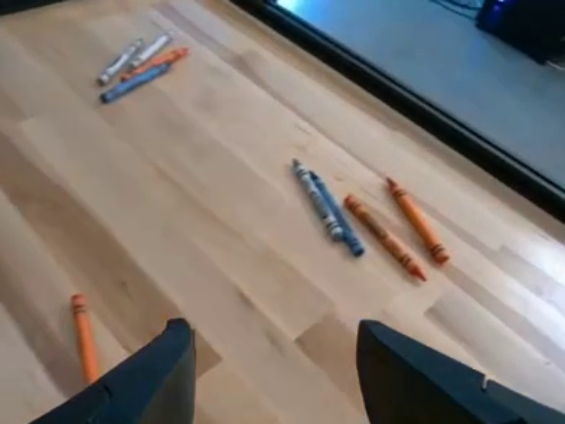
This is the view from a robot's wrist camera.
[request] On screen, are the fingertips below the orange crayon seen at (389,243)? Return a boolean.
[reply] true
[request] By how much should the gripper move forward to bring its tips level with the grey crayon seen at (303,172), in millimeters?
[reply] 304
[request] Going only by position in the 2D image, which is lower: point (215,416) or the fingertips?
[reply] point (215,416)
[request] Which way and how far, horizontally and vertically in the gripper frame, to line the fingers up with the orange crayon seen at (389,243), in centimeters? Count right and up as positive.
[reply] 10.5, -6.1
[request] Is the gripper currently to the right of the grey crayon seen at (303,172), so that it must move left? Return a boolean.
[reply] false
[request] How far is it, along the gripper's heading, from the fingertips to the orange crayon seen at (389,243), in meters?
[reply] 0.249
